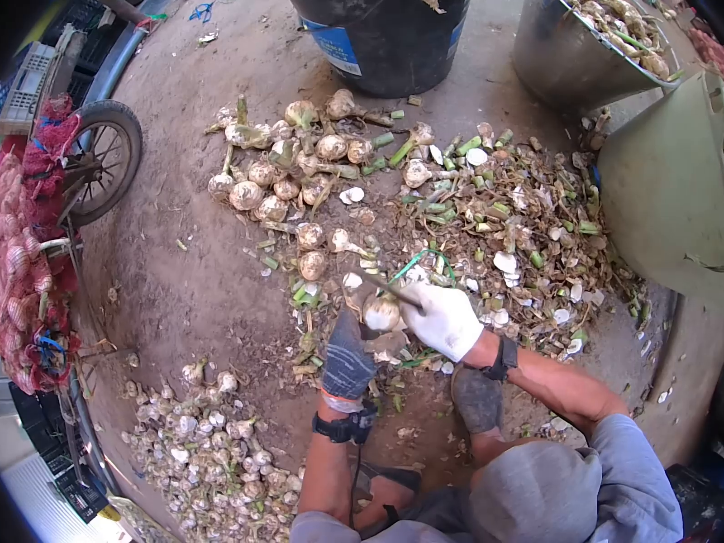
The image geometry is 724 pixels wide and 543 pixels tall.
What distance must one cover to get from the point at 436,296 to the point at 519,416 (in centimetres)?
44.5

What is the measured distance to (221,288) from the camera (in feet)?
1.925

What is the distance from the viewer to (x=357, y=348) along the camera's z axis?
338mm

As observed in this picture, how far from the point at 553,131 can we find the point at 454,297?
0.454 meters

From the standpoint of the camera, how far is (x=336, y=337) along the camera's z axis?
35.3cm

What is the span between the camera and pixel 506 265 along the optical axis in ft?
1.425

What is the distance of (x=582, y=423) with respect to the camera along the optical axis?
24.2cm

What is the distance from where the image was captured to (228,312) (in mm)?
590

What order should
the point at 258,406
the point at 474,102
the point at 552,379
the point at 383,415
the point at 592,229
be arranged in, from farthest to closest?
1. the point at 258,406
2. the point at 383,415
3. the point at 474,102
4. the point at 592,229
5. the point at 552,379

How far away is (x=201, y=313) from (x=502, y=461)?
26.61 inches

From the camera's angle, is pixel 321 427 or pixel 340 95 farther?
pixel 340 95

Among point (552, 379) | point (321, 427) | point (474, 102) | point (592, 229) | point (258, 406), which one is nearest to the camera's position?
point (552, 379)

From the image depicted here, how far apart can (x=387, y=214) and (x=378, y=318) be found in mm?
228

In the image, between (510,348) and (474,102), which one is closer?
(510,348)

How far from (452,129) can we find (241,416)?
85.1 cm

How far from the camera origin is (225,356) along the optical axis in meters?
0.609

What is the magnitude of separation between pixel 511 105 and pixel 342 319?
1.773 ft

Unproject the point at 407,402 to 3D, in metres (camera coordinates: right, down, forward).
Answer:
(0.095, 0.282, 0.548)

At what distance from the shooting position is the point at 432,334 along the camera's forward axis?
0.334 meters

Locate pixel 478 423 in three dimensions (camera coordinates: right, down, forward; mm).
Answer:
(223, 296, 447)

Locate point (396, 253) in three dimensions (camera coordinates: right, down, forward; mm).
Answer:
(63, -33, 505)

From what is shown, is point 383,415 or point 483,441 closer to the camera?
point 483,441

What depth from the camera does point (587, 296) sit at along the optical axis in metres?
0.447
